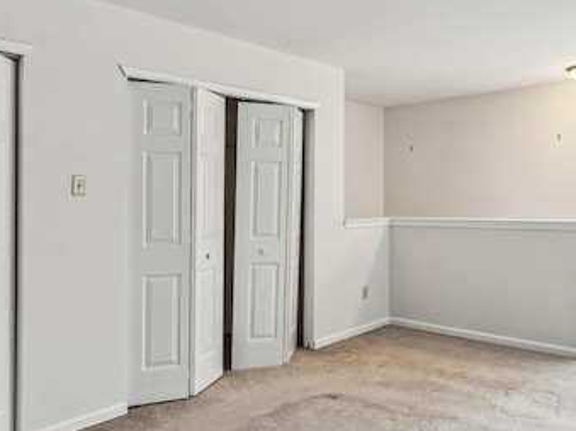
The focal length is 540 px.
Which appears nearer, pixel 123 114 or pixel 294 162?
pixel 123 114

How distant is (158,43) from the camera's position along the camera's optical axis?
3.43 m

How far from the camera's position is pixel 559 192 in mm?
4890

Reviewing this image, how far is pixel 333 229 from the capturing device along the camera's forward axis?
181 inches

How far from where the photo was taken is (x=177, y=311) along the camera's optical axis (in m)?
3.55

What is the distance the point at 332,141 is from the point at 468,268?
162cm

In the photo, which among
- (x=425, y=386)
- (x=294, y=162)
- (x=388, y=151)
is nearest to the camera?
(x=425, y=386)

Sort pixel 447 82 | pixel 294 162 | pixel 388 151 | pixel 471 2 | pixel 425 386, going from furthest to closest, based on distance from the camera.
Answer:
1. pixel 388 151
2. pixel 447 82
3. pixel 294 162
4. pixel 425 386
5. pixel 471 2

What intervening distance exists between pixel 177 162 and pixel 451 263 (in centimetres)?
254

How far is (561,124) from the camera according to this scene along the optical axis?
190 inches

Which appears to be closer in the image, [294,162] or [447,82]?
[294,162]

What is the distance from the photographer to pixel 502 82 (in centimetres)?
488

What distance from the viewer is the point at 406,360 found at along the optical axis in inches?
158

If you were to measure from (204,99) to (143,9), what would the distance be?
63 centimetres

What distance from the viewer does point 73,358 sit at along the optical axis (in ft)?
10.5

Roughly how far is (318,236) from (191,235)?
1258 millimetres

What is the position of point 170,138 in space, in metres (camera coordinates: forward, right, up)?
(3.45, -0.69, 0.48)

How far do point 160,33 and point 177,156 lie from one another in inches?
30.3

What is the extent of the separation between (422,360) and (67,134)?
9.18ft

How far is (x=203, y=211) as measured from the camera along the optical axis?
3.64 metres

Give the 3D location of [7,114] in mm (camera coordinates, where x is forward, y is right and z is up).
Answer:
(2945, -1363, 514)

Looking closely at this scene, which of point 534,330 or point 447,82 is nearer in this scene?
point 534,330

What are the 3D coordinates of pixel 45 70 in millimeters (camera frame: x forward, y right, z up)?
(3021, -1231, 764)
